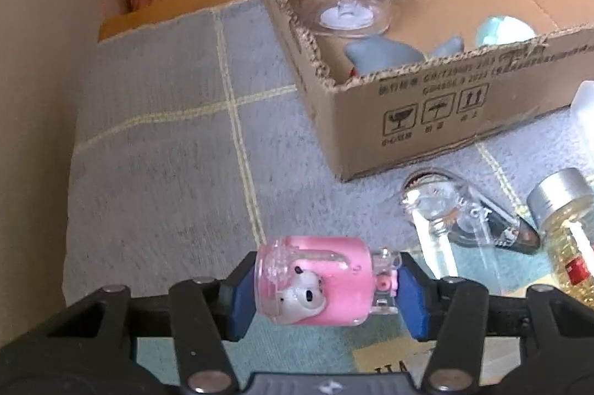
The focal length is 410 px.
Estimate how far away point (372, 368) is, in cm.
18.4
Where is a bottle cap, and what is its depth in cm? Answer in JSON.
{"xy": [568, 185], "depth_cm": 19.6}
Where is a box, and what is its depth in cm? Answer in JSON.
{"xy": [406, 114], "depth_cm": 21.9}
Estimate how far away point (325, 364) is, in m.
0.187
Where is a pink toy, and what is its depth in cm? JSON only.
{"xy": [308, 280], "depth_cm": 12.6}
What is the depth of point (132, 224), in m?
0.234
